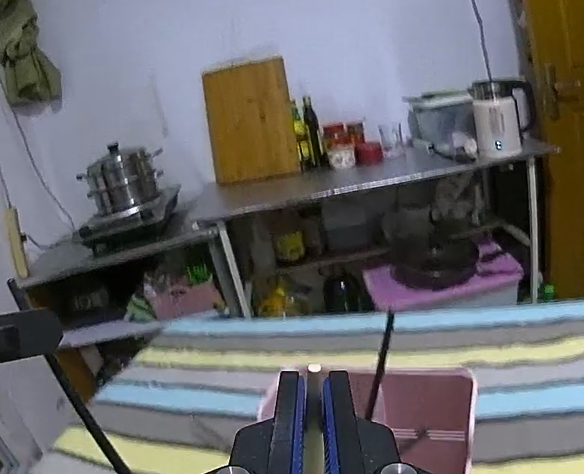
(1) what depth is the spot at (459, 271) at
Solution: 144.5 centimetres.
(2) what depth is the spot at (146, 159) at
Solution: 148.1 centimetres.
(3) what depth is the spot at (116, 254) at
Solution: 133.7 centimetres.
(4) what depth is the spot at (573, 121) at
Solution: 138.4 centimetres.
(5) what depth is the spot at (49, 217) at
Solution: 167.1 centimetres.
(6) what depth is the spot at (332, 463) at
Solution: 8.0 centimetres.
